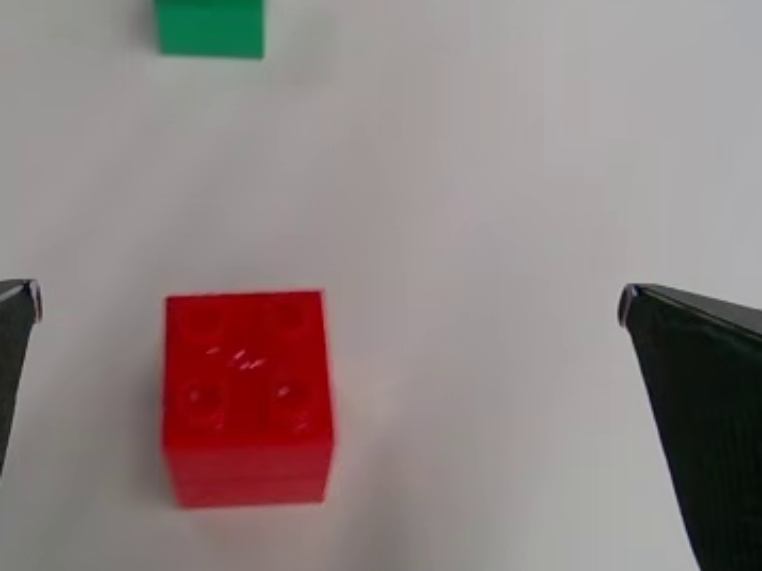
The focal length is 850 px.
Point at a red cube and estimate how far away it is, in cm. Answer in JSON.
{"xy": [245, 356], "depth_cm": 15.1}
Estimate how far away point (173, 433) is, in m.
0.144
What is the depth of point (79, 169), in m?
0.221
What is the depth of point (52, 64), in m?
0.242
